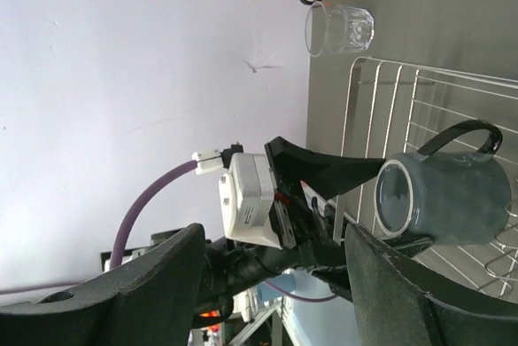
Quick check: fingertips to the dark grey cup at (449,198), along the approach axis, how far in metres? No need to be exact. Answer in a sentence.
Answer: The axial distance from the jaws to the dark grey cup at (449,198) is 0.09 m.
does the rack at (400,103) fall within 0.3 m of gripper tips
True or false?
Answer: False
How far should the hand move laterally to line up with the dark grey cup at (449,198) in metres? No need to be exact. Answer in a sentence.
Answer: With respect to the gripper tips, the lateral displacement of the dark grey cup at (449,198) is 0.14 m right.
